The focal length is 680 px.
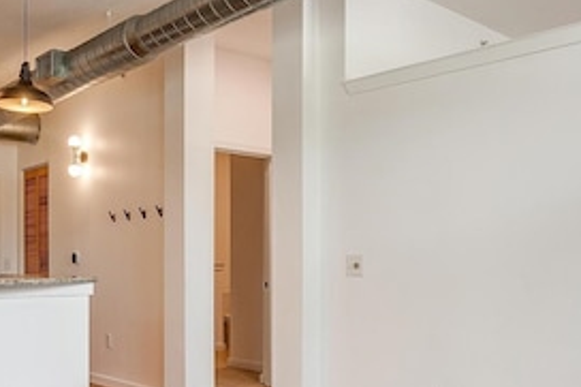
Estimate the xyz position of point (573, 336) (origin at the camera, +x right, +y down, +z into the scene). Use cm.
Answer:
(129, 66, 313)

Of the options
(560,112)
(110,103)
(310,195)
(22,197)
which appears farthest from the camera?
(22,197)

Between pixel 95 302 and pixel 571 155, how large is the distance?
4.67 meters

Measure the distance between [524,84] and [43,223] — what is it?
5.64 m

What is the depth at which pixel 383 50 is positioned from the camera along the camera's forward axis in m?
4.48

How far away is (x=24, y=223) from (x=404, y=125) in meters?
5.45

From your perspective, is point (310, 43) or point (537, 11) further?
point (537, 11)

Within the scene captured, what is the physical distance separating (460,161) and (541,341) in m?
0.99

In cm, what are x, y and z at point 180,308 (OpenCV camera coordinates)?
(-84, 89, 510)

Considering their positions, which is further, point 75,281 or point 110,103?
point 110,103

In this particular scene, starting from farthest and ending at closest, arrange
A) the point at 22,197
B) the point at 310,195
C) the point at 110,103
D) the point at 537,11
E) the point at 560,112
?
the point at 22,197 > the point at 110,103 > the point at 537,11 > the point at 310,195 > the point at 560,112

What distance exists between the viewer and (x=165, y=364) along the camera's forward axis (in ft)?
17.5

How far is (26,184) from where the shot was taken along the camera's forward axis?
782 cm

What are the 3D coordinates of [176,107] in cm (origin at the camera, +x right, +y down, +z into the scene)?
(-89, -64, 531)

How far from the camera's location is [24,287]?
133 inches

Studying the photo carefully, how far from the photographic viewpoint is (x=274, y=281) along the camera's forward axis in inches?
172

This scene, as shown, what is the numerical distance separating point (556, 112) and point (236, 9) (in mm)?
1751

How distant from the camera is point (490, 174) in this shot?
350 centimetres

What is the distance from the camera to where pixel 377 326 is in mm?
3936

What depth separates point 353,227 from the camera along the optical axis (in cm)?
411

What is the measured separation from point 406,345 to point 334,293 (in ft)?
2.00

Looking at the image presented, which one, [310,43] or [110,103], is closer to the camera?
[310,43]

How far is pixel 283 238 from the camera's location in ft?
14.2
